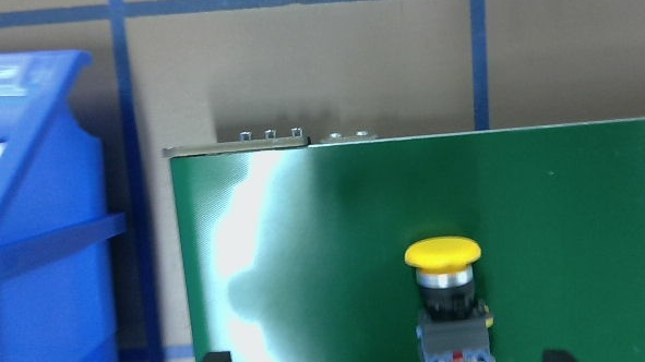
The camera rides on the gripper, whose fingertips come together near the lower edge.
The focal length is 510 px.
The depth of the yellow button is 0.271 metres.
To center on the yellow button, the arm must translate right.
